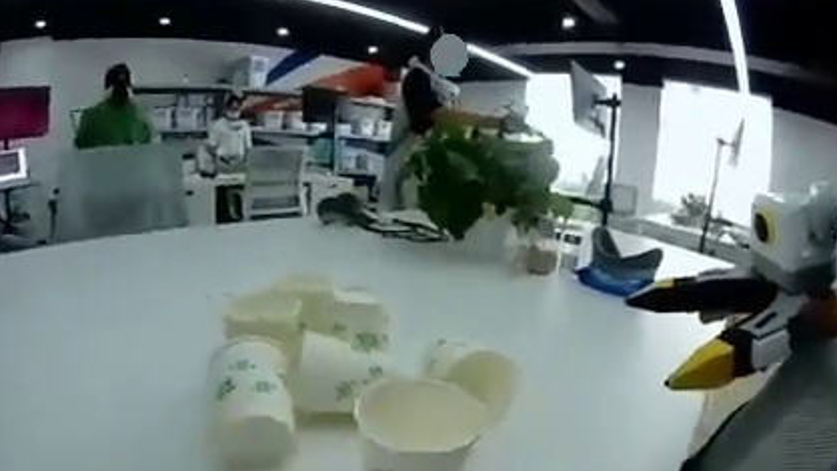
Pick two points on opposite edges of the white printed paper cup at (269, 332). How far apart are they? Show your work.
True size: about 6.5 cm
Edge pixels: (225, 332), (301, 332)
Size in the image = 301 - 225 = 76 px
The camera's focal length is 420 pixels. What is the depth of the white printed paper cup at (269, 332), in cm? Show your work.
Distance from the camera = focal length * true size / size in the image = 420 * 6.5 / 76 = 35.9 cm
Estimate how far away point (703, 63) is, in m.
3.49
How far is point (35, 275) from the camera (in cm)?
64.0
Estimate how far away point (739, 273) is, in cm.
26.5
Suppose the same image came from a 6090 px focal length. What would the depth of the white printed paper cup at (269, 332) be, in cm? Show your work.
Distance from the camera = focal length * true size / size in the image = 6090 * 6.5 / 76 = 520.9 cm
